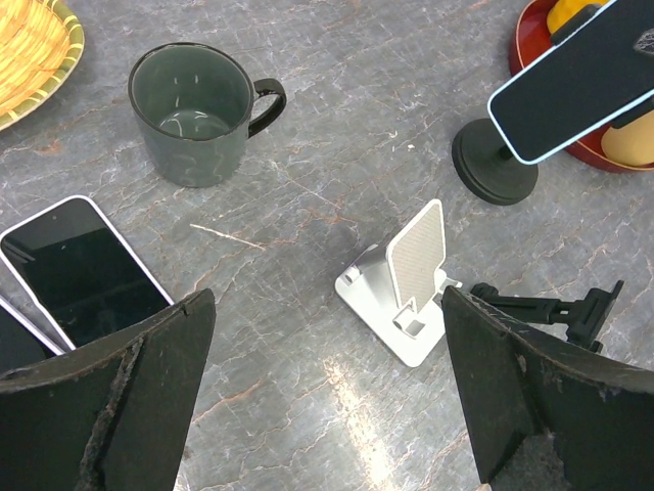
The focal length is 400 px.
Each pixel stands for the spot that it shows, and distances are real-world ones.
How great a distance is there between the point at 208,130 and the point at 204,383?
22.9 centimetres

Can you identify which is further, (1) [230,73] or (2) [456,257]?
(2) [456,257]

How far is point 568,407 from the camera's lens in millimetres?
70

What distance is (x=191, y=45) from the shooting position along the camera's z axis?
1.022 ft

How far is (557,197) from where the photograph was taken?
0.50 meters

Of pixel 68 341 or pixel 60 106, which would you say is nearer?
pixel 68 341

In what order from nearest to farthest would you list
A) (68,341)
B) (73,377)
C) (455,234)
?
1. (73,377)
2. (68,341)
3. (455,234)

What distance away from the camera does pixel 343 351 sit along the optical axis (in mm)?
359

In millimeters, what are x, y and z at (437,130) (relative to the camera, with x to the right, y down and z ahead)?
(125, -139, 475)

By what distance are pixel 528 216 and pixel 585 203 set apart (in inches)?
3.91

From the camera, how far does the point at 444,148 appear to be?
1.538 feet

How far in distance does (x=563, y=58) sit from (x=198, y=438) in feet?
1.36

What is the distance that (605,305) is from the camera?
296 mm

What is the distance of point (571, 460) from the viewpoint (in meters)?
0.07

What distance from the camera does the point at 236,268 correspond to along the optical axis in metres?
0.35

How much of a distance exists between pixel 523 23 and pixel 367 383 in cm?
55.6

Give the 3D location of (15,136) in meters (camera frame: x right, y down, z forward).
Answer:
(-0.269, -0.094, 0.337)

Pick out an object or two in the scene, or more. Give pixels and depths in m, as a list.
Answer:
- yellow woven dish (31,56): 0.349 m
- white stand (409,276): 0.296 m
- black folding stand (557,307): 0.320 m
- spare phone (82,271): 0.308 m
- dark green mug (194,113): 0.372 m
